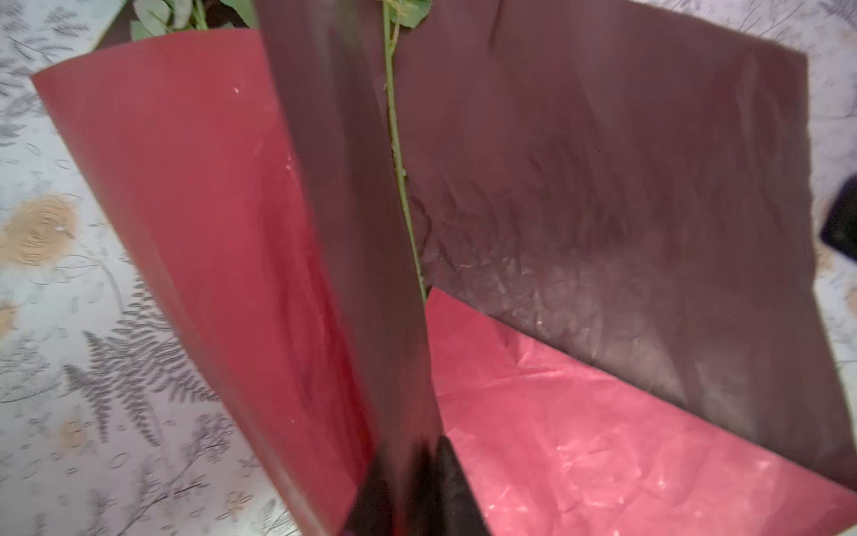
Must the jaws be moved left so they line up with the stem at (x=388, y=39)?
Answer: Yes
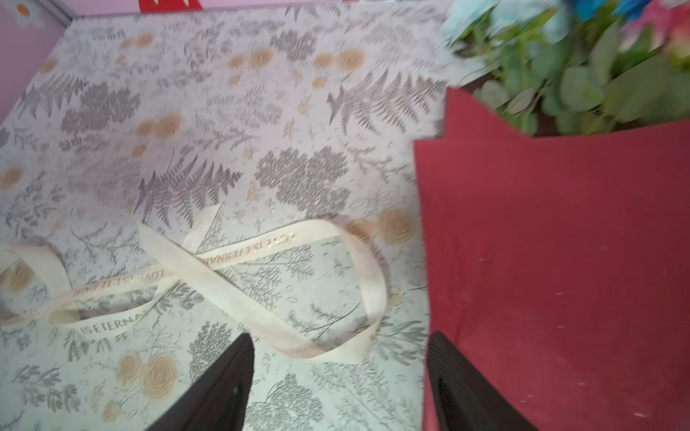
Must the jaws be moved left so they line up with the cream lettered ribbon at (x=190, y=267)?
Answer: Yes
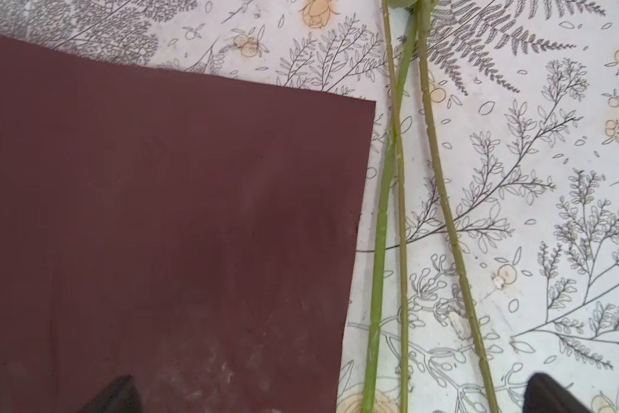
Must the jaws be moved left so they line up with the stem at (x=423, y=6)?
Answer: No
